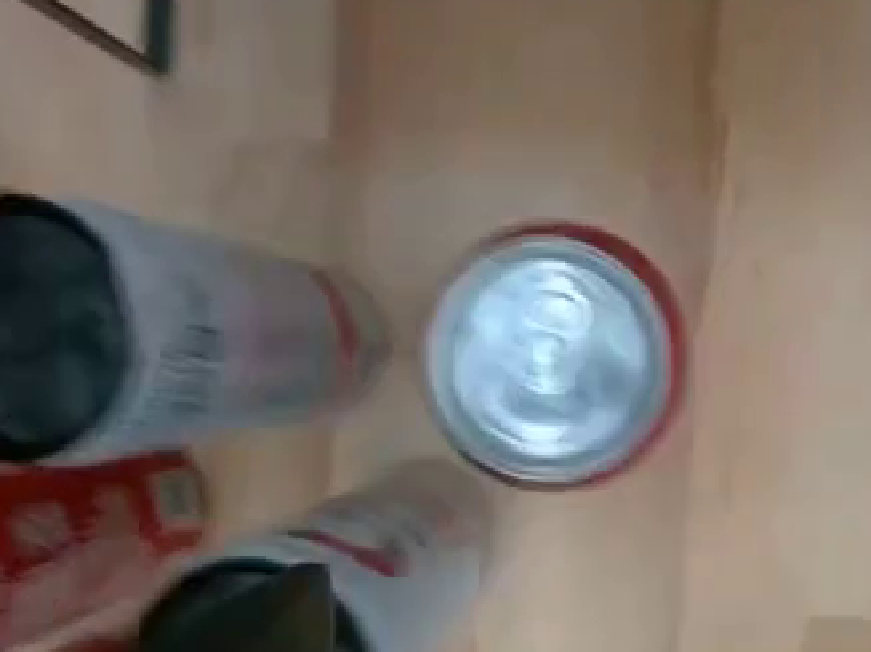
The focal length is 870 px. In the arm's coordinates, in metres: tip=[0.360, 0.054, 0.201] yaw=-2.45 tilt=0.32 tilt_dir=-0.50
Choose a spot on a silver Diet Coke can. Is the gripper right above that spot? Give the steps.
Silver Diet Coke can: pixel (113, 333)
Spot straight below the gripper: (653, 461)
Error right in the image ≈ -0.108 m
Error up in the image ≈ 0.036 m
Image right, in the arm's axes = (cos(yaw), sin(yaw)) = (cos(-2.45), sin(-2.45)) = (-0.770, -0.638)
Image up, in the arm's axes = (-sin(yaw), cos(yaw)) = (0.638, -0.770)
Move = error right * image right + error up * image up = -0.108 * (-0.770, -0.638) + 0.036 * (0.638, -0.770) = (0.106, 0.041) m
Target = tip + move = (0.360, 0.054) + (0.106, 0.041) = (0.466, 0.095) m
Distance to move = sqrt(0.106^2 + 0.041^2) = 0.114 m
Lined up (within 0.02 m)? 0.114 >= 0.02, so no
